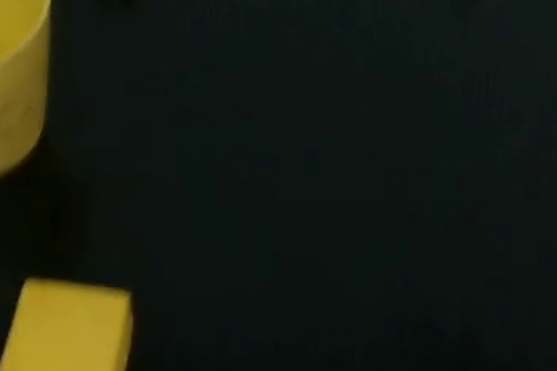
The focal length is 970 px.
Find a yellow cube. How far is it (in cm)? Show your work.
Position in the image: (67, 352)
Endpoints: (7, 342), (127, 362)
Span in the image = sqrt((127 - 7)^2 + (362 - 342)^2) = 122 px
Real span ≈ 3.9 cm
Distance = focal length * real span / span in the image = 970 * 3.9 / 122 = 31.0 cm
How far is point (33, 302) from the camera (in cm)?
32.3
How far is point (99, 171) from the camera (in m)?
0.399
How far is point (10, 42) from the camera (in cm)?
39.2
